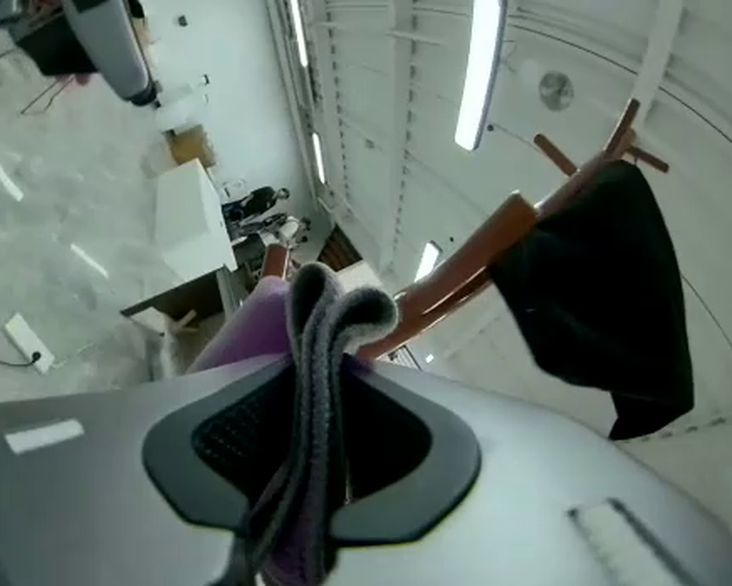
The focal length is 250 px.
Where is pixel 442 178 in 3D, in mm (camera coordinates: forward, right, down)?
(2399, 811, -1121)

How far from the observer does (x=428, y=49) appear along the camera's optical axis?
1515 mm

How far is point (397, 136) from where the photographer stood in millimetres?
2423

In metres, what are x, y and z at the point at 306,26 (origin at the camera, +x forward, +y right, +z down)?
(2.192, -0.669, -3.585)

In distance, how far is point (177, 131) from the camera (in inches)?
123.01

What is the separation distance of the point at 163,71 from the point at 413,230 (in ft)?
15.75

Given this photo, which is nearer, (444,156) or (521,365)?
(444,156)

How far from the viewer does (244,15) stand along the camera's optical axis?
7.096 ft

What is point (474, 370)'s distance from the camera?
378.3cm

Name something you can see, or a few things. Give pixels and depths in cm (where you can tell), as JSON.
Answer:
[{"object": "cloth", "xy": [311, 385], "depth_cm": 8.9}, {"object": "pole", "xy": [487, 254]}]

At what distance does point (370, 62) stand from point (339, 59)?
757 millimetres

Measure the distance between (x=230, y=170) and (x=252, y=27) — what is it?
109.49 inches

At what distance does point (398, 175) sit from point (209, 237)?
2.29 metres

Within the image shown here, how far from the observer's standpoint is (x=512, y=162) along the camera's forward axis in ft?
5.36

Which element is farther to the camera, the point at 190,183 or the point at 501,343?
the point at 501,343

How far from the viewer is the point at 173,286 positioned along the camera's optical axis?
6.239 ft

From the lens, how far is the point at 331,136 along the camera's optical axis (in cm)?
366.1

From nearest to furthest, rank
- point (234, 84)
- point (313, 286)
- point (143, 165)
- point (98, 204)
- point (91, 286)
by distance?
1. point (313, 286)
2. point (91, 286)
3. point (98, 204)
4. point (143, 165)
5. point (234, 84)
